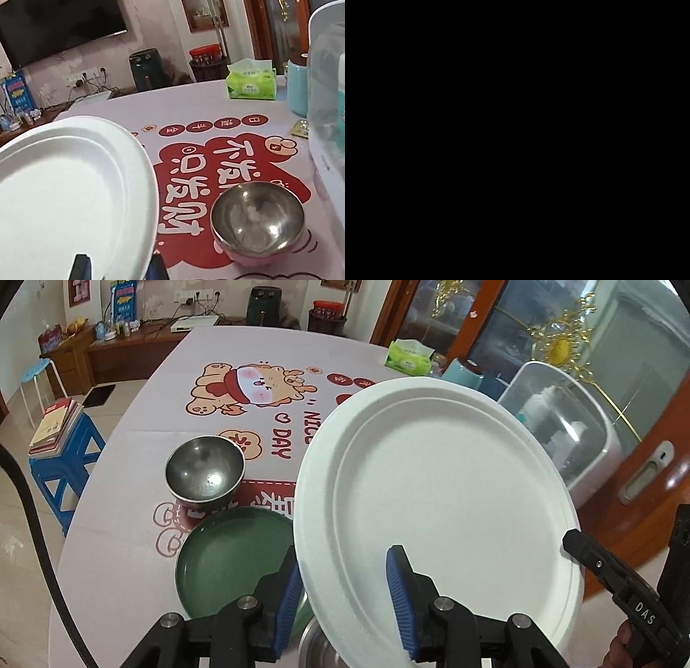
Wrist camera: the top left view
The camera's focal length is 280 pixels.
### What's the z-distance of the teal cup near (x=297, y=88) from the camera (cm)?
60.7

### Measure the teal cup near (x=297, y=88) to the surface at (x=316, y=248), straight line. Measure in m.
0.393

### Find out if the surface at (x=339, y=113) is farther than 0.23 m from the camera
Yes

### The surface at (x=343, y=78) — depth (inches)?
12.8

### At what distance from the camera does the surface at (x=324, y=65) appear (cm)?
35.1

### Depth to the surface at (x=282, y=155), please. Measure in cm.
51.8

